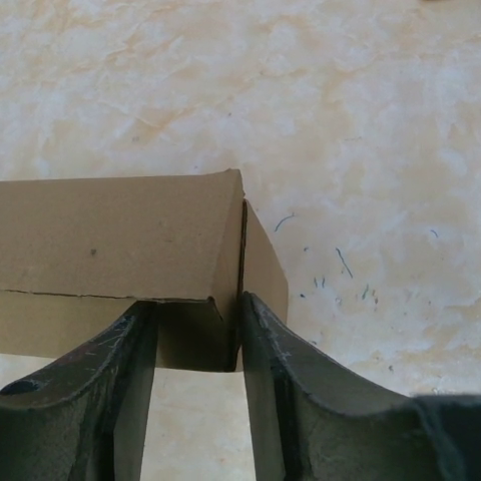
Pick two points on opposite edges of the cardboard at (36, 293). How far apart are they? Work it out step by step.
Real size ≈ 7.1 cm
Edges: (36, 181), (36, 355)
Size in the image = 355 - 181 = 174 px
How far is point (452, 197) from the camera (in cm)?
31.1
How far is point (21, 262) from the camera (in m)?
0.149
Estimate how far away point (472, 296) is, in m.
0.292
